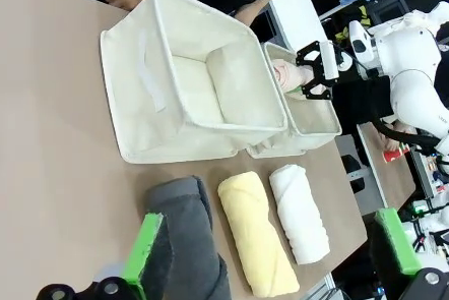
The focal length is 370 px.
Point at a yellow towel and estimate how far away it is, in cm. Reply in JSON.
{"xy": [270, 275], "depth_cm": 56.3}
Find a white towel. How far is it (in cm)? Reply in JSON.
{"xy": [298, 210], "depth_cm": 73.6}
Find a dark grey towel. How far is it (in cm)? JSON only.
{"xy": [198, 293], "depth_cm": 41.8}
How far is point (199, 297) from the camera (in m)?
0.415
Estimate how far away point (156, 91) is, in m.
0.472
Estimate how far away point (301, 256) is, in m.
0.734
